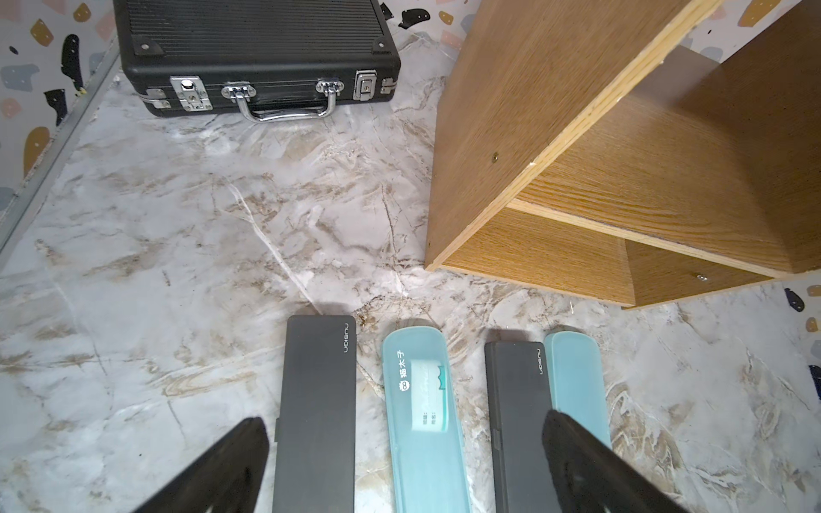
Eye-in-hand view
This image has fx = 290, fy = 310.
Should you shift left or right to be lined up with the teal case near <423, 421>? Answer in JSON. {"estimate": "right"}
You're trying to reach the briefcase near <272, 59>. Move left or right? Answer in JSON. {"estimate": "left"}
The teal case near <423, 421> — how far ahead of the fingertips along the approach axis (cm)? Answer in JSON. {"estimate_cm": 13.4}
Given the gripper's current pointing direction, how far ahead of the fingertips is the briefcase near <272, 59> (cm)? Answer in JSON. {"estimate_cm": 32.1}
